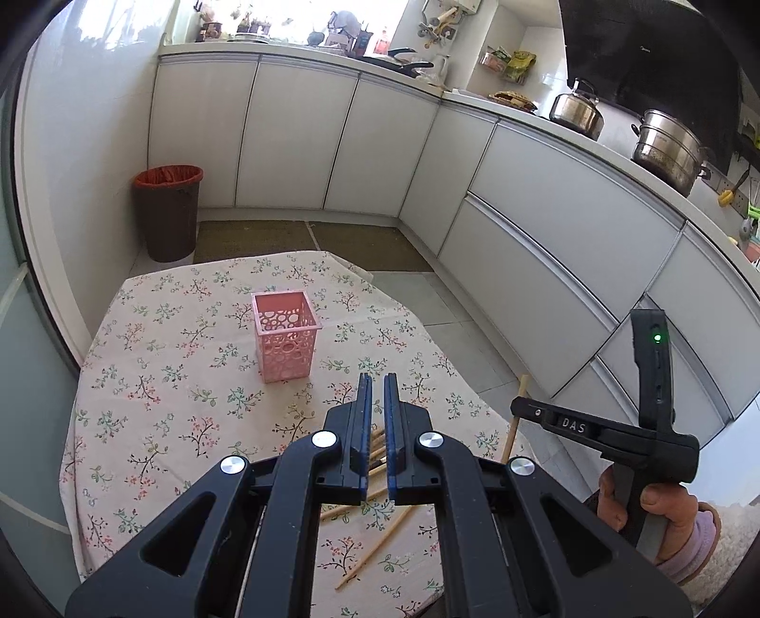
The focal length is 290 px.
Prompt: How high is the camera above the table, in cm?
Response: 34.7

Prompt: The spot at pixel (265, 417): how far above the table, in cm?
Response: 0.0

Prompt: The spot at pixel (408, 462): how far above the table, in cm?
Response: 27.3

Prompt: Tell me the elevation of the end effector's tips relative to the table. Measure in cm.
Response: 24.1

